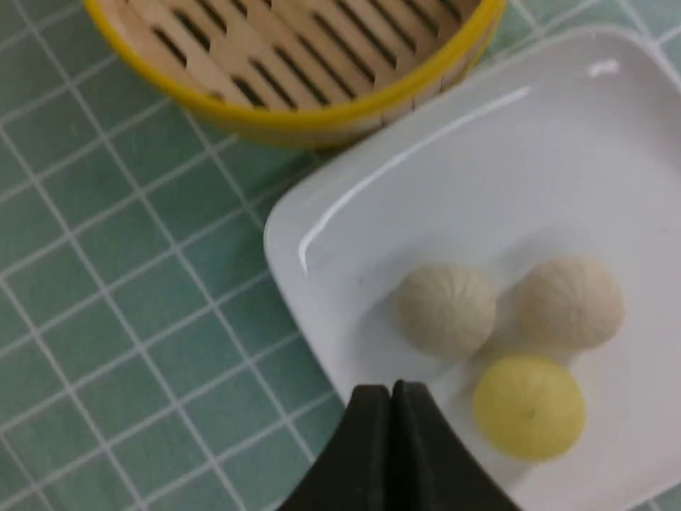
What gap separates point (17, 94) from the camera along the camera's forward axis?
0.362 meters

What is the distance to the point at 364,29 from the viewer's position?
13.51 inches

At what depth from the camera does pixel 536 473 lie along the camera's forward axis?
0.330m

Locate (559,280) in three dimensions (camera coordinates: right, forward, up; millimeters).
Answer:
(109, 315, -13)

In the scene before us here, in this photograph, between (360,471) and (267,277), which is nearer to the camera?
(360,471)

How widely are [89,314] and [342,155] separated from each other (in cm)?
16.0

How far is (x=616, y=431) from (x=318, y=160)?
212 mm

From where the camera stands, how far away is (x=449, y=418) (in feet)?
1.119

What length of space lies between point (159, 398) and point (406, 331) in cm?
13.9

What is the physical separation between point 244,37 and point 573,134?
18.2 cm

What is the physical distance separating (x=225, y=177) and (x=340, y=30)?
100 millimetres

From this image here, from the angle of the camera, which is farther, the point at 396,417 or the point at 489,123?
the point at 489,123

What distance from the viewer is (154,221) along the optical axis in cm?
35.7

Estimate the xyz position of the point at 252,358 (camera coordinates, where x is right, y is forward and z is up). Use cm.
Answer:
(-4.8, 35.1, -5.6)

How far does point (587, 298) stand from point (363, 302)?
4.51 inches

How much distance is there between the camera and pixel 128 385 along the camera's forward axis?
1.151 ft

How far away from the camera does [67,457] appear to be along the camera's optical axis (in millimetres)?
342

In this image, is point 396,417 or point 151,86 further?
point 151,86

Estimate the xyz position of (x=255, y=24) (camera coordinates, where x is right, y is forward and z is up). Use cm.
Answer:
(-4.6, 34.9, 12.4)

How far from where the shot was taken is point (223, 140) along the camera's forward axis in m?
0.358

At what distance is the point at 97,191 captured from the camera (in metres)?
0.356
